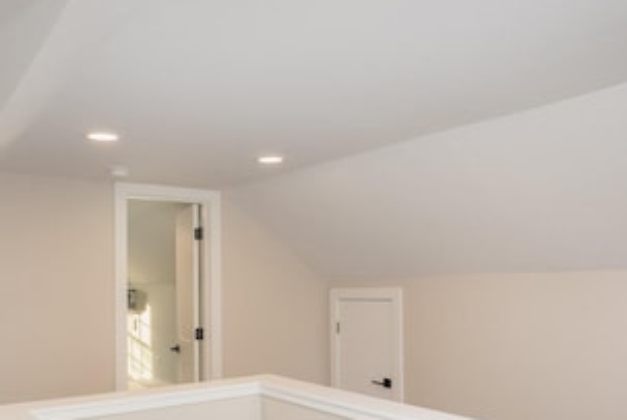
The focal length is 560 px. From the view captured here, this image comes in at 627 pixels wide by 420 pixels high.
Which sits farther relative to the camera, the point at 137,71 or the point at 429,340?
the point at 429,340

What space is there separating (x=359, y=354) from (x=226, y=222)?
1.46m

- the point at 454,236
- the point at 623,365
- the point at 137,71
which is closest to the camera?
the point at 137,71

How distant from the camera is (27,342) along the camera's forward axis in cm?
316

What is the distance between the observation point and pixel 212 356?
12.9 ft

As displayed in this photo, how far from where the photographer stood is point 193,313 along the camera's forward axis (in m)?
4.06

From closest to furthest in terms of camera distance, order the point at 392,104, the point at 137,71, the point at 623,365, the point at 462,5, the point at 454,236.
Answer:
1. the point at 462,5
2. the point at 137,71
3. the point at 392,104
4. the point at 623,365
5. the point at 454,236

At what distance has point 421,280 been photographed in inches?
153

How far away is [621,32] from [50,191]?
3.02 meters

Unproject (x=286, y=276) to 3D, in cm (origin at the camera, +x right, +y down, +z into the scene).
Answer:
(-23, 56, 445)

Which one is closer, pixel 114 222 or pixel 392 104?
pixel 392 104

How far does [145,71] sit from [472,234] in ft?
6.89

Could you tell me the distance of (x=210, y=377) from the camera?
3945 millimetres

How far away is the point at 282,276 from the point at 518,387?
194 cm

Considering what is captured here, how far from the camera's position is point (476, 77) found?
2032 mm

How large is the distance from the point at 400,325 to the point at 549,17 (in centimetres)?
272

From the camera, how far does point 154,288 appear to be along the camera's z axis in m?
5.74

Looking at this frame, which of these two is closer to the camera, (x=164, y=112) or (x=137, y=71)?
(x=137, y=71)

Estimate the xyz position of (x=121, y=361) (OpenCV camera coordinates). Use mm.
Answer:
(-1269, 1000, 3478)

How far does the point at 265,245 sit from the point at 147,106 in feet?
7.42

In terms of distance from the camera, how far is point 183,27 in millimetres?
1590

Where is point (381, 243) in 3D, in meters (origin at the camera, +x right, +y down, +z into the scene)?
(0.45, 0.25, 3.78)

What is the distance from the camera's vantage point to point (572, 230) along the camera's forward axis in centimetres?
286
